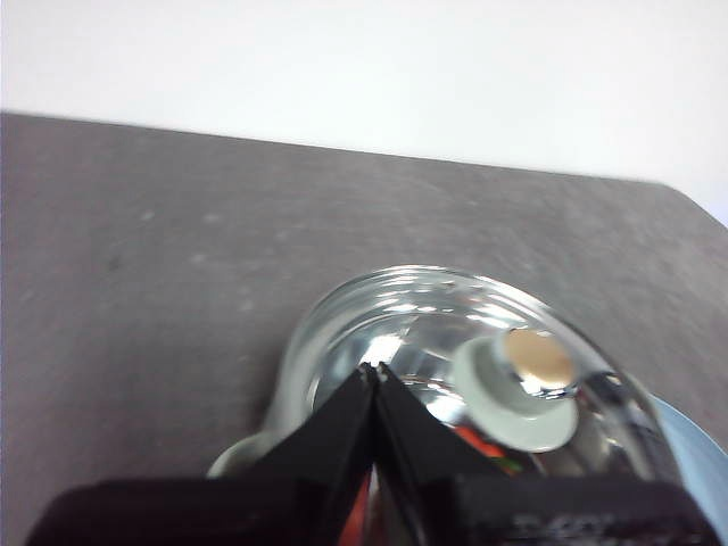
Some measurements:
- What's the approach distance from the fingertips to the lid near (431, 341)?
- ~227 mm
- What left-right shift would put the TCP in line with the lid near (431, 341)?
- 44 mm right
